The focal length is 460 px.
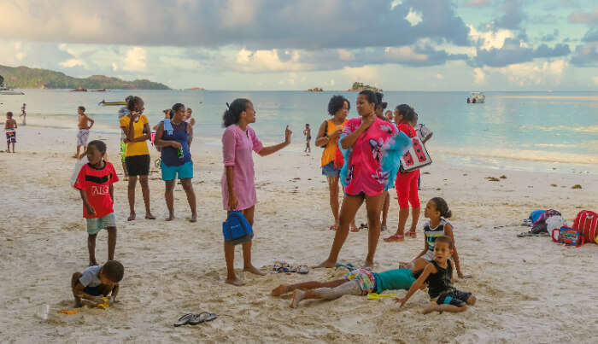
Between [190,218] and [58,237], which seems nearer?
[58,237]

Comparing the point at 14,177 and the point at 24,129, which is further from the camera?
the point at 24,129

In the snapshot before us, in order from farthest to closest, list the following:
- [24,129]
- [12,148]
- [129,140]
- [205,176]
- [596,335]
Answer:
1. [24,129]
2. [12,148]
3. [205,176]
4. [129,140]
5. [596,335]

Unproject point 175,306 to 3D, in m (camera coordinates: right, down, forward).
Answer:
(-1.09, 1.19, 4.08)

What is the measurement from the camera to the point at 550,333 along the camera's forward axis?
3559 millimetres

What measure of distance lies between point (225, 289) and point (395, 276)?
165cm

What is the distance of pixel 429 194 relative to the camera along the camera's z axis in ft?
36.5

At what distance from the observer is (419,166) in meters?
6.26

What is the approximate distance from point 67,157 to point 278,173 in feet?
23.4

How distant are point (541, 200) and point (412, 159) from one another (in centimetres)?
594

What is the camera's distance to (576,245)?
240 inches

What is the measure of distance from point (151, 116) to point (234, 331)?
5552cm

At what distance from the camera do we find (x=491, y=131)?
38344mm

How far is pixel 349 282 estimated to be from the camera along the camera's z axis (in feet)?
14.1

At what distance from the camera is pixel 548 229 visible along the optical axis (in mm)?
6531

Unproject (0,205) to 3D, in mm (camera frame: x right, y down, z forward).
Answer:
(-5149, 575, 7953)

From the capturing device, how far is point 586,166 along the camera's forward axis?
19562mm

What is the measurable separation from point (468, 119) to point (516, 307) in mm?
55132

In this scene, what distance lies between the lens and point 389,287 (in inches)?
172

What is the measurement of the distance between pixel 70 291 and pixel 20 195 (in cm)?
536

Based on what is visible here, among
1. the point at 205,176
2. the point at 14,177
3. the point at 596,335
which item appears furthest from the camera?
the point at 205,176

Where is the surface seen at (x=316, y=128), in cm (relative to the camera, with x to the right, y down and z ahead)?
(167, -416, 4403)
